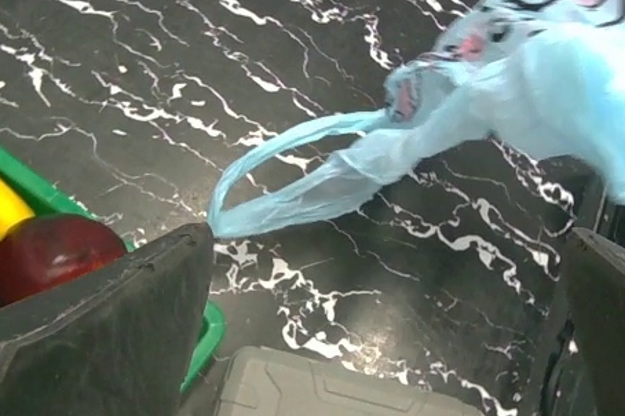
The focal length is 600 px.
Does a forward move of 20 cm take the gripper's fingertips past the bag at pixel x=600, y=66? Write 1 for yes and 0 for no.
1
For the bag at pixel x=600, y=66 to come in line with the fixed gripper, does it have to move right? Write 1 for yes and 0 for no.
0
